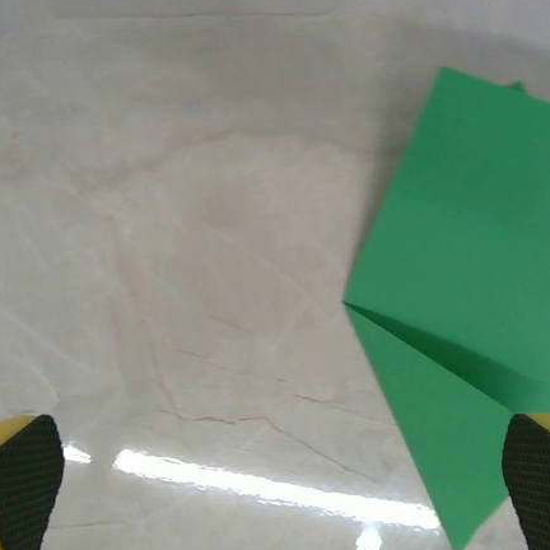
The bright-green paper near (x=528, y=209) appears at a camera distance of 18.2 centimetres.
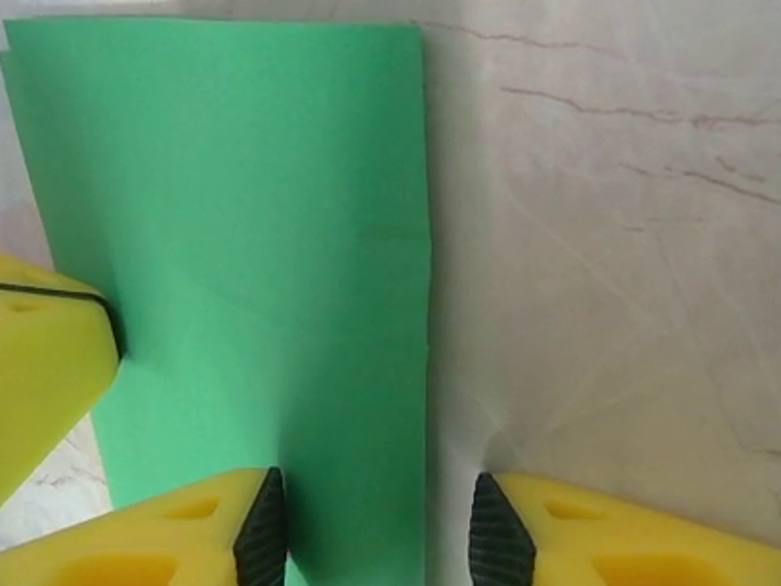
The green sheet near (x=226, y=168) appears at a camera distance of 10.0 centimetres.
